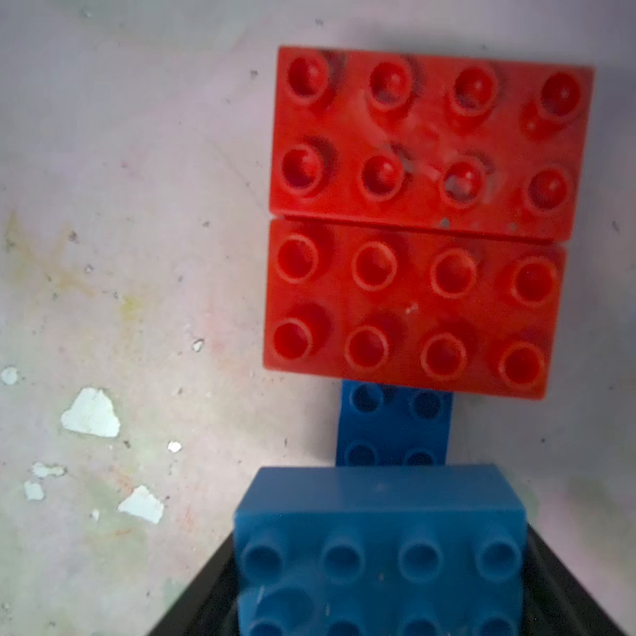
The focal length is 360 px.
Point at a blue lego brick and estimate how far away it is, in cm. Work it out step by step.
Location: (395, 420)
Edge pixels: (338, 422), (448, 431)
Size in the image = √((448 - 338)² + (431 - 422)²) = 110 px
Real size ≈ 3.1 cm
Distance from the camera = focal length × real size / size in the image = 360 × 3.1 / 110 = 10.1 cm
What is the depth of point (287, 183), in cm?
8.1
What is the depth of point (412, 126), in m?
0.080
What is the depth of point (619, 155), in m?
0.107
